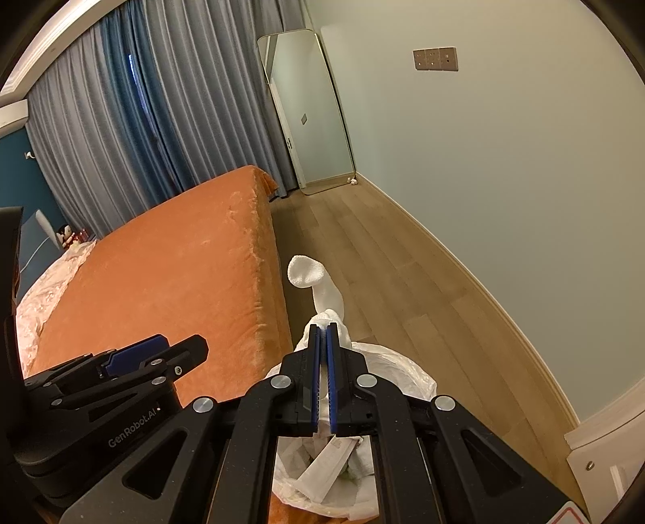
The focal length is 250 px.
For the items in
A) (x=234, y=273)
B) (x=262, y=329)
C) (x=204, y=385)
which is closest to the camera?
(x=204, y=385)

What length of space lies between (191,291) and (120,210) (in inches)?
75.51

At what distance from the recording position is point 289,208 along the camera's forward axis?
1.873 m

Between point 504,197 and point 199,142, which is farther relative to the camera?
point 199,142

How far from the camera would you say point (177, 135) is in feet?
4.854

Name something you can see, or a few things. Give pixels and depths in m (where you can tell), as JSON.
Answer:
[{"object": "tall mirror", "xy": [308, 109]}, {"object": "white sock", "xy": [319, 282], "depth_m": 0.139}]

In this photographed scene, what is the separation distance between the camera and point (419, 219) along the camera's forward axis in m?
1.293

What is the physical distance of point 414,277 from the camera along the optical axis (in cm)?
111.0

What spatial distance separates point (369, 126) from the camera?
4.634 feet

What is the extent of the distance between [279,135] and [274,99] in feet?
1.006

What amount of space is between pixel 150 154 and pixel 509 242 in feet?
7.611

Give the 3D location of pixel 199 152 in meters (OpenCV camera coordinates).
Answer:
(-0.974, -0.926, 1.632)

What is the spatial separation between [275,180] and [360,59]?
1153 millimetres

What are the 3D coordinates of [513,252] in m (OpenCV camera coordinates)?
(0.655, -0.065, 0.677)

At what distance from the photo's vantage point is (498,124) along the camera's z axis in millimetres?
526

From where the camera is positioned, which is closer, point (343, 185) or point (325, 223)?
point (325, 223)

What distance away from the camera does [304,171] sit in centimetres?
197.3

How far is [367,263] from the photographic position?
4.092ft
